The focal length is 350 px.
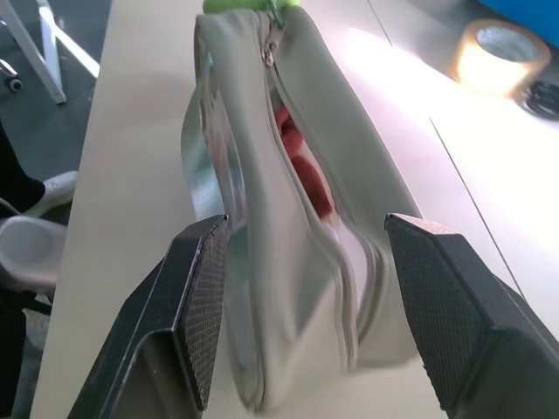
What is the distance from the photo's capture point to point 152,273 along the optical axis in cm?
6.9

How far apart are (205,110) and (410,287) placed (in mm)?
172

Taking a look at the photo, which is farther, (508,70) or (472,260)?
(508,70)

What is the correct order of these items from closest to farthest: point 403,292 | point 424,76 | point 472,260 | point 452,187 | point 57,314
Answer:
point 472,260
point 403,292
point 57,314
point 452,187
point 424,76

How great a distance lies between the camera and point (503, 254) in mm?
334

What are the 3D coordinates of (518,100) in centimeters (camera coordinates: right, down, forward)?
(32.9, -14.6, 46.1)

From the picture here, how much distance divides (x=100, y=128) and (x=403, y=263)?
0.389 metres

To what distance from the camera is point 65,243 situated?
1.011 feet

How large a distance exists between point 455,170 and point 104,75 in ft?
1.453

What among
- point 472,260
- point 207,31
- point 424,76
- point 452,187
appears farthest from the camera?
point 424,76

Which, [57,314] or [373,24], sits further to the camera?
[373,24]

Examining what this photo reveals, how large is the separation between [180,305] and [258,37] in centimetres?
18.4

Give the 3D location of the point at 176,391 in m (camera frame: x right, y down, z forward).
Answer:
(-0.018, 0.034, 0.064)

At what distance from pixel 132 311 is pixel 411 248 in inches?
2.53

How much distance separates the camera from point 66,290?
286 millimetres

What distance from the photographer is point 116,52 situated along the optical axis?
1.502 feet

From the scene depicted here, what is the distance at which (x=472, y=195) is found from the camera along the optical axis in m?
0.374

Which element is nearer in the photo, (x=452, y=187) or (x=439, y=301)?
(x=439, y=301)

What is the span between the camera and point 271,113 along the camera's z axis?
7.09 inches

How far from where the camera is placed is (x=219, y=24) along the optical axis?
7.60 inches

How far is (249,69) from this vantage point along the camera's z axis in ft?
0.613

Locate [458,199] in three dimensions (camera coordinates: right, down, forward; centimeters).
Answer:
(19.9, -1.0, 37.1)
